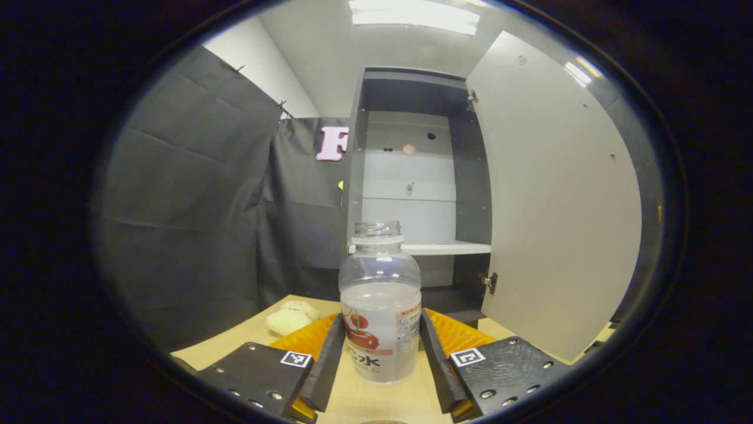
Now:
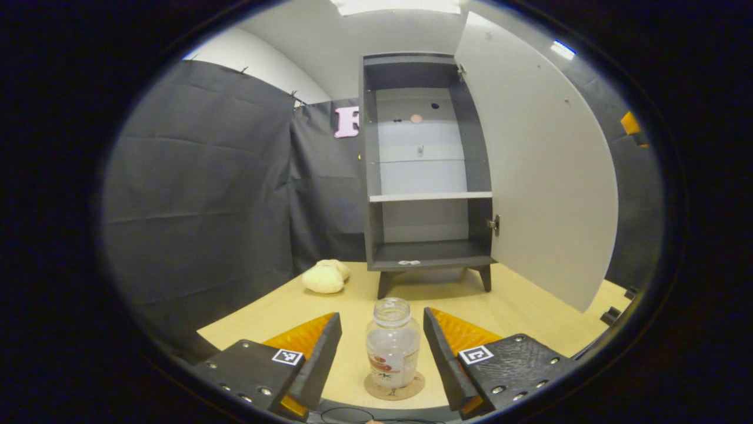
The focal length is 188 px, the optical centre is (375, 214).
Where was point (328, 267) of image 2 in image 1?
[296, 311]
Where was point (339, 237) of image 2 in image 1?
[310, 270]
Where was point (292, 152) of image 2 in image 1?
[268, 170]
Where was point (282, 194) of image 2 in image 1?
[251, 216]
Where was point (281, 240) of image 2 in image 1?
[246, 266]
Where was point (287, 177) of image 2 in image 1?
[259, 198]
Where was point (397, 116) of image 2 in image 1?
[389, 145]
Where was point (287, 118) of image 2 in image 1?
[269, 131]
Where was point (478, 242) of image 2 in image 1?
[464, 292]
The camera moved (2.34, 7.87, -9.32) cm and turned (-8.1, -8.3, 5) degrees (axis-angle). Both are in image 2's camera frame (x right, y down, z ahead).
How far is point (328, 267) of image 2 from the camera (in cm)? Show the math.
Same point in image 1: (296, 311)
Lens distortion: too large to triangulate
Estimated depth: about 62.9 cm
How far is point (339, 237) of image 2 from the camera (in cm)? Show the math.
Same point in image 1: (310, 270)
Lens distortion: too large to triangulate
Estimated depth: about 124.7 cm
